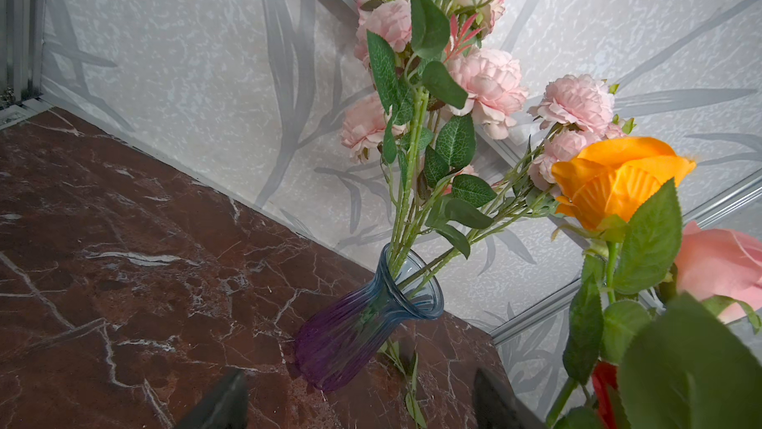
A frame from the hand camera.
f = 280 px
Depth of the ribbed blue-purple vase from the viewer?
[1] 24.0 inches
[2] 14.7 inches
2

distance left right from fingers to the ribbed blue-purple vase?
[1] 0.9 inches left
[2] 0.9 inches right
1

